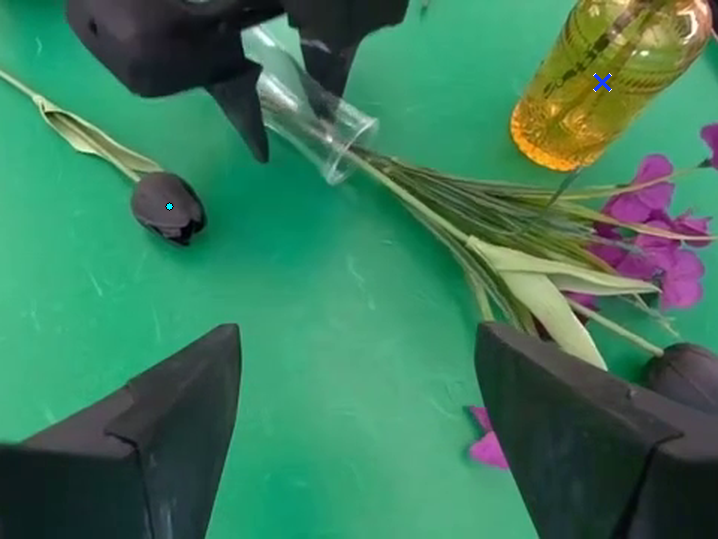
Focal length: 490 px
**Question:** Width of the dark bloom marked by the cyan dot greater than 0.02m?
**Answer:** Yes

